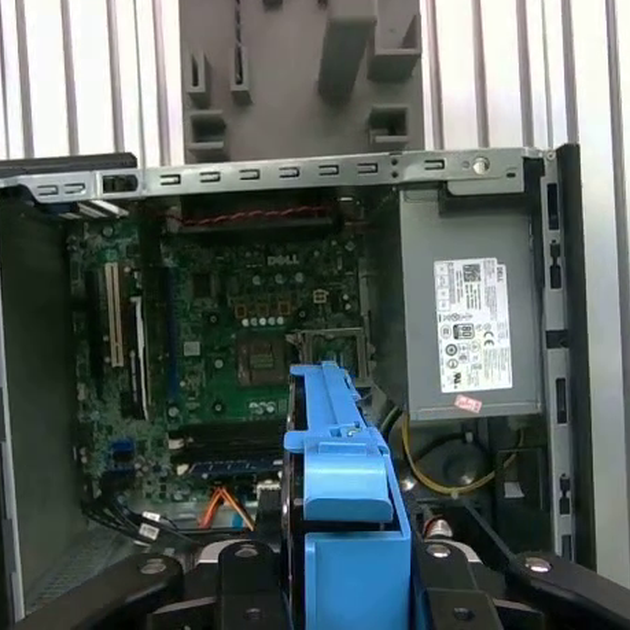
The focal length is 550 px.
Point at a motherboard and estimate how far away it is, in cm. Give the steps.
Position in the image: (192, 324)
Opposite edges: (75, 362), (367, 348)
Apparent size = √((367 − 75)² + (362 − 348)²) = 292 px
Real size ≈ 24.4 cm
Depth = focal length × real size / apparent size = 550 × 24.4 / 292 = 46.0 cm
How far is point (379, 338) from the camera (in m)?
0.412
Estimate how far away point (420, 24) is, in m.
0.436
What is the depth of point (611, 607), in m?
0.096
